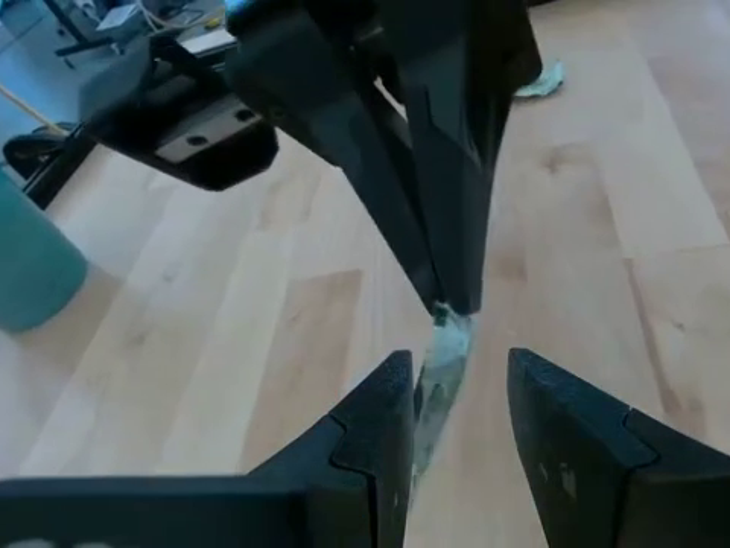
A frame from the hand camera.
Operator: From the hanging packet at (x=443, y=363), how far is point (x=647, y=79)?
Robot: Approx. 29.4 centimeters.
Operator: Report the depth value at the hanging packet at (x=443, y=363).
Robot: Approx. 10.6 centimeters.
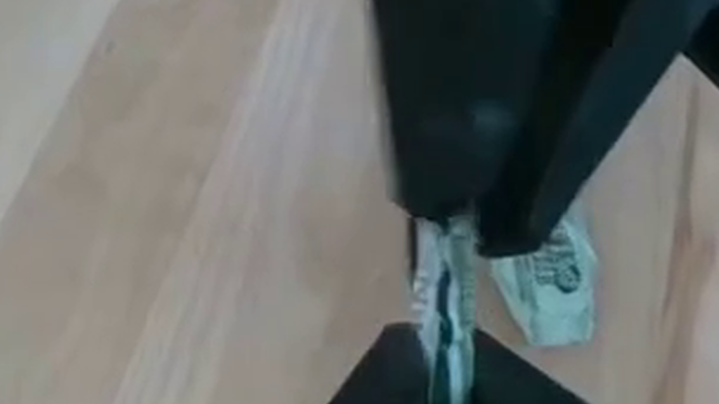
Operator: From point (x=490, y=95), how far is the packet at (x=436, y=372)?
Robot: Approx. 3.3 centimeters.
Operator: Report the depth value at the packet at (x=436, y=372).
Robot: Approx. 8.9 centimeters.
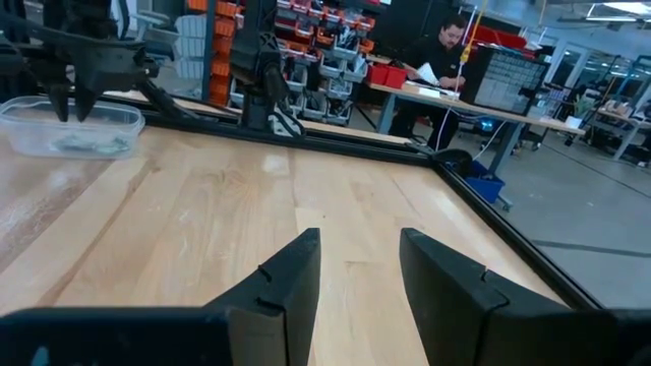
Operator: From point (x=162, y=147), how far is the table at (x=488, y=104)?
Robot: Approx. 226.3 centimeters.
Operator: Report the depth value at the table at (x=488, y=104).
Robot: Approx. 223.3 centimeters.
